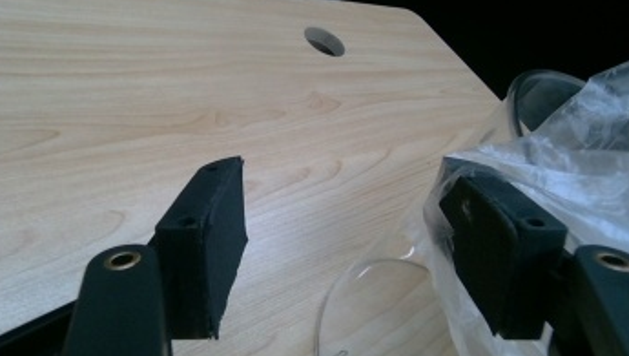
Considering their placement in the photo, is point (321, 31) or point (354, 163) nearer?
point (354, 163)

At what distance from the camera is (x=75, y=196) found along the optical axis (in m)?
0.206

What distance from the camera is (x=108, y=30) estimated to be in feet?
0.951

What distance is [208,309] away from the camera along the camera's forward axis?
0.075 m

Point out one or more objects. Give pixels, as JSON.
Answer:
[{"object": "bag", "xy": [618, 150]}]

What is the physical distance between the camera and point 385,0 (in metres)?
1.265

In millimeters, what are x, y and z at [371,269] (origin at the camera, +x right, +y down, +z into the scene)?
(38, 61, 271)

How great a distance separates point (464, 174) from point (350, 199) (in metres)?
0.204

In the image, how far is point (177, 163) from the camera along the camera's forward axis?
9.79 inches

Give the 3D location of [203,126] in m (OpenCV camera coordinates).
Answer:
(-0.079, -0.036, 0.276)

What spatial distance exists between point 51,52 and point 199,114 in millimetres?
104

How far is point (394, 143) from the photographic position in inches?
14.71

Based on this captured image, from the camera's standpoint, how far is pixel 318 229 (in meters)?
0.270

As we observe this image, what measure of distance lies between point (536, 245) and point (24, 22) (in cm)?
32.5

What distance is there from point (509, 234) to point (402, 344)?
0.195 meters

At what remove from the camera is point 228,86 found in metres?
0.314

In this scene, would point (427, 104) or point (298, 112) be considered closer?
point (298, 112)

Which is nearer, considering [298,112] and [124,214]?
[124,214]
